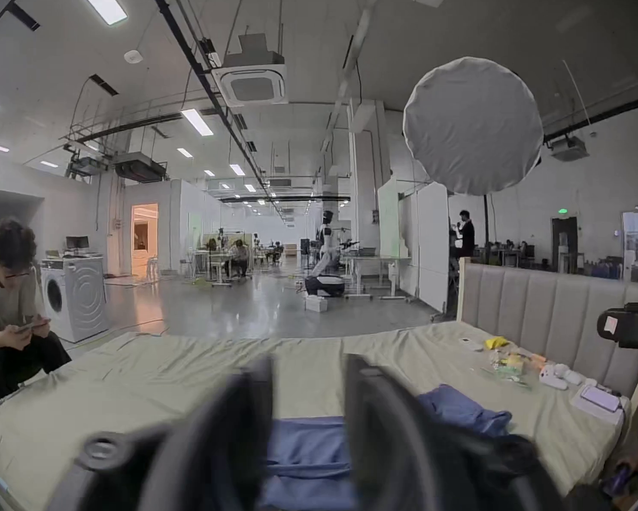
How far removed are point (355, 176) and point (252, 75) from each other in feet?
13.92

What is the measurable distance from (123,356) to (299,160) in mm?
8877

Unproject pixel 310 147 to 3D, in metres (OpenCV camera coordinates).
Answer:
(-0.317, -4.202, 8.893)

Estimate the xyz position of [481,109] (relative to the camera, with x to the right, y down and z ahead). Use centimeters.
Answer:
(87.3, -76.6, 96.0)

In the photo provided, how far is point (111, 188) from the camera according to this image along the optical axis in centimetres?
568.0

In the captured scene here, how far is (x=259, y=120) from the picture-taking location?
7.14 metres

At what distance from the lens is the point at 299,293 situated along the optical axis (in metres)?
4.76

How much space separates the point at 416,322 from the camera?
9.115ft

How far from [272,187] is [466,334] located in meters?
8.35

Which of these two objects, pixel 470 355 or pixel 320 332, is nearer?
pixel 470 355

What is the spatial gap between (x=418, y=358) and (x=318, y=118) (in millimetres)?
7949

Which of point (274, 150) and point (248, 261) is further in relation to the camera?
point (274, 150)

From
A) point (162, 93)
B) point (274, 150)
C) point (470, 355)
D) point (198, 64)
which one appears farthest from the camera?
point (274, 150)

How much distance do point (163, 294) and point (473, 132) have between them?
17.858 feet

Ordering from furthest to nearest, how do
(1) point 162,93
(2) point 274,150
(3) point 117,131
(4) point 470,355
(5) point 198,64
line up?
(2) point 274,150 → (1) point 162,93 → (3) point 117,131 → (5) point 198,64 → (4) point 470,355

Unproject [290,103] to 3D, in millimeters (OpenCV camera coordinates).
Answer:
(-832, -4553, 6373)

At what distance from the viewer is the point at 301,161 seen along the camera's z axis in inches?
343.10

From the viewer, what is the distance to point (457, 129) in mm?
1111

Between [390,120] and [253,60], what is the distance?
17.726ft

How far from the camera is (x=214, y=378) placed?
2.476 ft

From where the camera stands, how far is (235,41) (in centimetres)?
372.8

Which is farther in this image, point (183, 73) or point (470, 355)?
point (183, 73)

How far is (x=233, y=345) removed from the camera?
107.8cm
